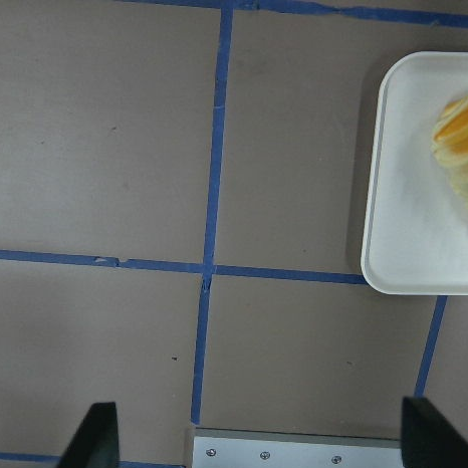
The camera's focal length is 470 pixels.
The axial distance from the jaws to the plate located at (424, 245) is 29.5 centimetres.
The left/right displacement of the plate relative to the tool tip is 18.2 centimetres right.
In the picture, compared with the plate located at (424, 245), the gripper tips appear lower.
